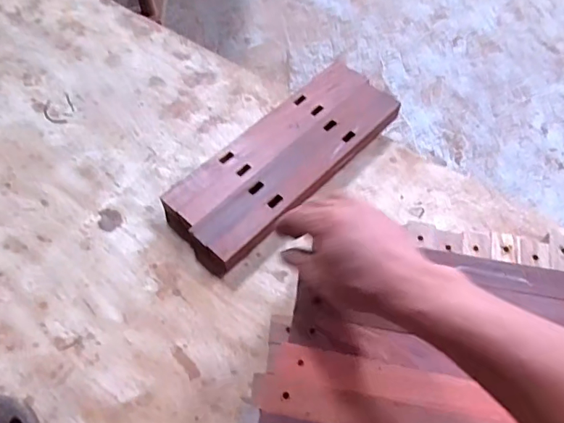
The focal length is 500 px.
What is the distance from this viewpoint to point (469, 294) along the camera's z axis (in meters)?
0.335

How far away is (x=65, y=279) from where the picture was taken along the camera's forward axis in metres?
0.566

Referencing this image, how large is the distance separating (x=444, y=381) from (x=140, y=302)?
12.90 inches

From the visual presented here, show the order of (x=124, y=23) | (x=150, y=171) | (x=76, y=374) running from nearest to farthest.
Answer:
1. (x=76, y=374)
2. (x=150, y=171)
3. (x=124, y=23)

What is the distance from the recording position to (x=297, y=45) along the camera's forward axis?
5.776ft

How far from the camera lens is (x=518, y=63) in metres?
1.694

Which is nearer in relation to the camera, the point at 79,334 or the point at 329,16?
the point at 79,334

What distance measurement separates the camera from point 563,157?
1509 millimetres

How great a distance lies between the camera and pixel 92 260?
1.902 ft

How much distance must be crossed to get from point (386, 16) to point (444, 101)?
431 mm

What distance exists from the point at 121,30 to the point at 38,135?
0.724 feet

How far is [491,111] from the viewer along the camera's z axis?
1609 mm

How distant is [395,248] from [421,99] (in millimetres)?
1399

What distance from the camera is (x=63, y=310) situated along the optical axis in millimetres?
549

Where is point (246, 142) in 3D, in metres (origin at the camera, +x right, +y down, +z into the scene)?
(-0.046, -0.088, 0.635)

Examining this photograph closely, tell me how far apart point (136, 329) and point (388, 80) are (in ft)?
4.513

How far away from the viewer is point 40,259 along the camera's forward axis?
57.8cm

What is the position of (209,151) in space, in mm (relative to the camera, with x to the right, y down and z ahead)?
(-96, -79, 661)

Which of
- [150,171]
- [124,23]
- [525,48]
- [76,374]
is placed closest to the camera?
[76,374]

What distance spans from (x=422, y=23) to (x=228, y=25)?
2.294 ft

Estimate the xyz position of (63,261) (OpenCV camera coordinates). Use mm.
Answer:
(-253, 58, 577)

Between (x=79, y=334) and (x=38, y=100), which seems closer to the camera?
(x=79, y=334)
